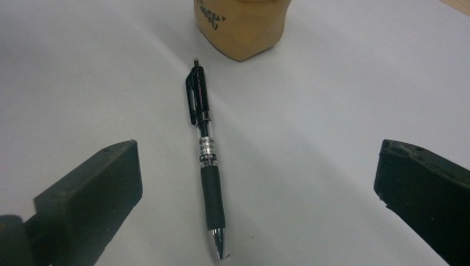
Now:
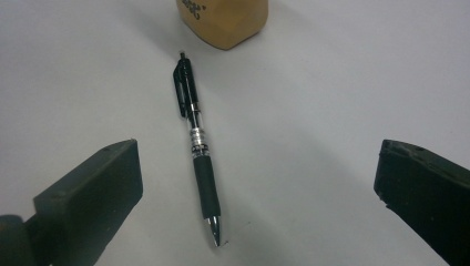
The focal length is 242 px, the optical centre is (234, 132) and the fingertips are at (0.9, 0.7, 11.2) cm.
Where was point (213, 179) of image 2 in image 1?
[220, 191]
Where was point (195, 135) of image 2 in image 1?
[205, 144]
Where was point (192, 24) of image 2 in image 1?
[208, 33]
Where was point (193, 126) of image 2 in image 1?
[203, 135]
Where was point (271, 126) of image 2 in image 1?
[279, 140]
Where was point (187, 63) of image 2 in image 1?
[201, 71]
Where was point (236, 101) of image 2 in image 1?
[247, 113]
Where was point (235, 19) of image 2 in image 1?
[252, 32]
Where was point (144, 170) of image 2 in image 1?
[148, 174]
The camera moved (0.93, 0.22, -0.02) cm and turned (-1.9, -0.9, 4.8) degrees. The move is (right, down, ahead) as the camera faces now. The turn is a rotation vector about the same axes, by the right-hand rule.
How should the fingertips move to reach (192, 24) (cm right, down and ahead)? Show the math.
Match in image 1: (208, 33)
Lens distortion: small
Corrected for the turn = (208, 33) rotated by (1.9, 0.9, -4.8) degrees = (203, 26)
Shift in x = 203 - 192 = 11 px
Pixels from centre = 203 - 234 = -31 px
Depth = (focal length * move right - pixels from centre * move ahead) / shift = (242 * 0.93 - (-31) * (-0.02)) / 11 = (225.06 - 0.62) / 11 = 224.44 / 11 = 20.4 cm
Right of the camera = (x - centre x) * depth / focal length = (192 - 234) * 20.4 / 242 = -3.5 cm
Down from the camera = (y - centre y) * depth / focal length = (24 - 132) * 20.4 / 242 = -9.1 cm
From the fingertips = (right, down, depth) - fingertips = (-3.5, -9.1, 20.4) - (0.9, 0.7, 11.2) = (-4.4, -9.8, 9.2) cm
Between the fingers? no
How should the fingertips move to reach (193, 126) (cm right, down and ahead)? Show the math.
Match in image 1: (203, 135)
Lens distortion: small
Corrected for the turn = (203, 135) rotated by (1.9, 0.9, -4.8) degrees = (207, 129)
Shift in x = 207 - 193 = 14 px
Pixels from centre = 207 - 234 = -27 px
Depth = (focal length * move right - pixels from centre * move ahead) / shift = (242 * 0.93 - (-27) * (-0.02)) / 14 = (225.06 - 0.54) / 14 = 224.52 / 14 = 16.0 cm
Right of the camera = (x - centre x) * depth / focal length = (193 - 234) * 16.0 / 242 = -2.7 cm
Down from the camera = (y - centre y) * depth / focal length = (126 - 132) * 16.0 / 242 = -0.4 cm
From the fingertips = (right, down, depth) - fingertips = (-2.7, -0.4, 16.0) - (0.9, 0.7, 11.2) = (-3.6, -1.1, 4.8) cm
Between the fingers? no
